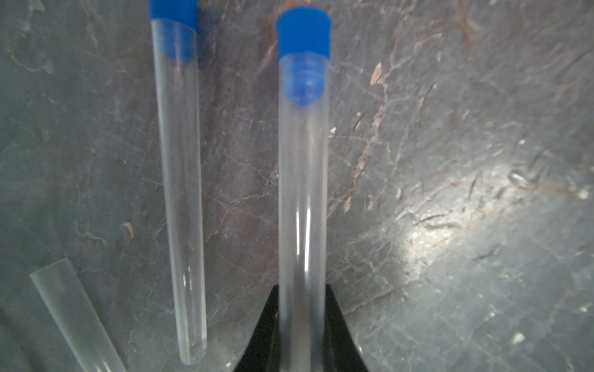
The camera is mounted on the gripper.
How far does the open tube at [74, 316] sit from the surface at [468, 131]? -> approximately 23.5 centimetres
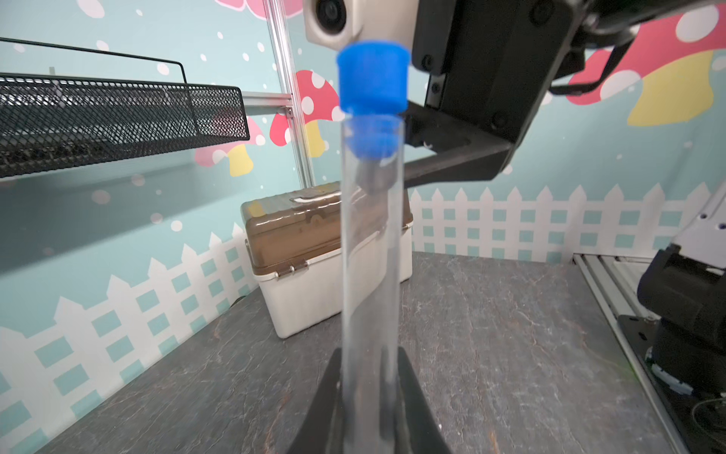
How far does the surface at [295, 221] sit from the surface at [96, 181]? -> approximately 32.8 centimetres
